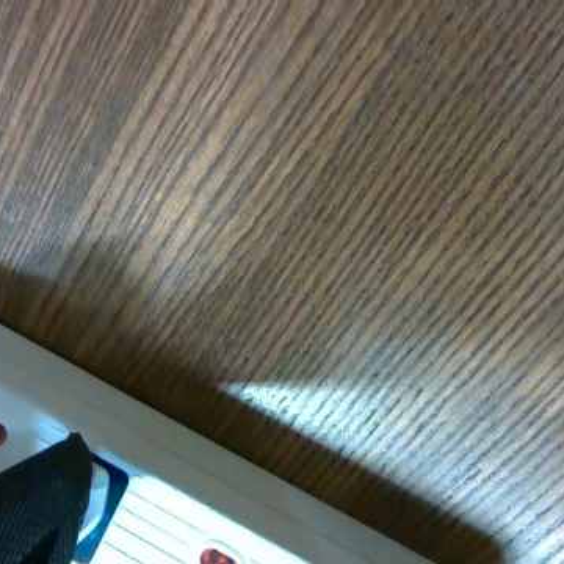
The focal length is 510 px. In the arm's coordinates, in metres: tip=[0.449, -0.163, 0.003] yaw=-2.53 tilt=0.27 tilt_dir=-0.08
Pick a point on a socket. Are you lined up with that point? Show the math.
Socket: at (11, 423)
Going straight down, the gripper lands at: (347, 431)
Gap right in the image ≈ -0.070 m
Gap up in the image ≈ 0.001 m
Image right, in the arm's axes = (cos(yaw), sin(yaw)) = (cos(-2.53), sin(-2.53)) = (-0.819, -0.574)
Image up, in the arm's axes = (-sin(yaw), cos(yaw)) = (0.574, -0.819)
Move = gap right * image right + gap up * image up = -0.070 * (-0.819, -0.574) + 0.001 * (0.574, -0.819) = (0.058, 0.039) m
New position = tip + move = (0.449, -0.163) + (0.058, 0.039) = (0.507, -0.124) m
Length of the move = sqrt(0.058^2 + 0.039^2) = 0.070 m
Lined up (within 0.02 m)? 0.070 >= 0.02, so no
